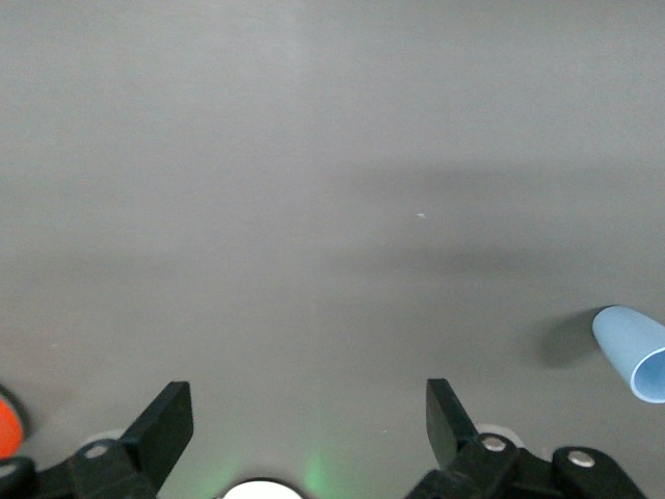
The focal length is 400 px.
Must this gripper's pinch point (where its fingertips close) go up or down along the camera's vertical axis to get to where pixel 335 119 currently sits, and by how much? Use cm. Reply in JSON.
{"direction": "up", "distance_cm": 21.2}

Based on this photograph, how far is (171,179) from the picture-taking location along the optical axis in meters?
0.479

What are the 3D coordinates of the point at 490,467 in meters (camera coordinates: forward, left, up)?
(0.095, -0.037, -0.051)

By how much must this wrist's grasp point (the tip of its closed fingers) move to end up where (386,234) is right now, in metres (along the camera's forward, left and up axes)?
(0.331, -0.072, 0.086)

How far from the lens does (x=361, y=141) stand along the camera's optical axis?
0.454 metres

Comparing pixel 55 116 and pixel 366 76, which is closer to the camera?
pixel 366 76

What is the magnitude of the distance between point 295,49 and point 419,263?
284 mm

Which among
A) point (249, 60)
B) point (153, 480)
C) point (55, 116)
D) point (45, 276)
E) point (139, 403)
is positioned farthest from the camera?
point (139, 403)

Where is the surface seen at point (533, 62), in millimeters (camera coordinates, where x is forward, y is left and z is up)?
(416, -206, 199)

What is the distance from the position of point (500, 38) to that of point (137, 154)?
41.9cm

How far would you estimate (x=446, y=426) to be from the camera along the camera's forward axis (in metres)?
0.122

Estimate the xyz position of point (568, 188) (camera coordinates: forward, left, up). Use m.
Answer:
(0.464, -0.271, 0.076)

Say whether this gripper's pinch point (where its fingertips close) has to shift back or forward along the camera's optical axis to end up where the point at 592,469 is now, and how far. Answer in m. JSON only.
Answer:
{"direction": "back", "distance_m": 0.072}

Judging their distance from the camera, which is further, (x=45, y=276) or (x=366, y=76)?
(x=45, y=276)

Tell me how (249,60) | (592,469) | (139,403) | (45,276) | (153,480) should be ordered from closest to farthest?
(592,469) → (153,480) → (249,60) → (45,276) → (139,403)

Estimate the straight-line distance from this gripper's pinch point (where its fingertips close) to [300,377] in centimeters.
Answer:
43.8

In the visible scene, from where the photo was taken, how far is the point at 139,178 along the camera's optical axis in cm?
48.1

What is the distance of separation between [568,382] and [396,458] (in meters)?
0.284

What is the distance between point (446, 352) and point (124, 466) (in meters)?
0.512

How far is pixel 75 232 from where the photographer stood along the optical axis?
51.1 cm

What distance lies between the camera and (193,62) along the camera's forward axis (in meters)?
0.429

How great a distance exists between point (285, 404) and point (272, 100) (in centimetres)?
42.9

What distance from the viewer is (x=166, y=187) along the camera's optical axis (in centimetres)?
48.4

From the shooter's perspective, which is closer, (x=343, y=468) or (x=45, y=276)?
(x=45, y=276)

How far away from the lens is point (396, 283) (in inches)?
20.47

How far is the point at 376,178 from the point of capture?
0.469 metres

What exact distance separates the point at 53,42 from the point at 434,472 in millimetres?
544
